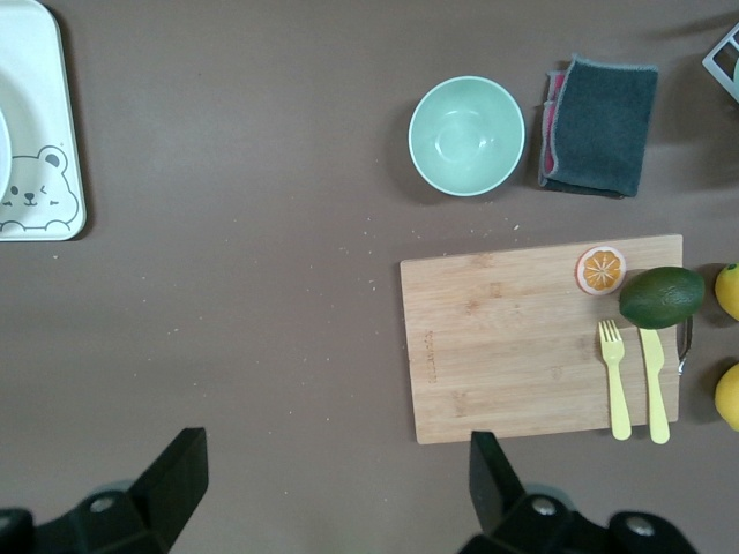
Question: whats closer to the camera pixel (475,364) or pixel (498,111)
a. pixel (498,111) b. pixel (475,364)
Answer: a.

Question: whats closer to the camera pixel (342,515) or pixel (636,305)
a. pixel (342,515) b. pixel (636,305)
Answer: b.

Question: What's the z-distance of pixel (411,357) from the camera?
a. 81.9 inches b. 21.6 inches c. 42.1 inches
Answer: b.

Question: What's the distance to pixel (713,465) from the camera position?
a. 38.5 inches b. 22.7 inches
Answer: b.

Question: Does pixel (643,225) sit beyond the 8 inches mark from the camera?
a. No b. Yes
Answer: b.

Question: If I drew a straight line from pixel (498,111) to pixel (713,465), how long would it be?
a. 21.0 inches b. 8.1 inches c. 5.0 inches d. 13.1 inches
Answer: a.

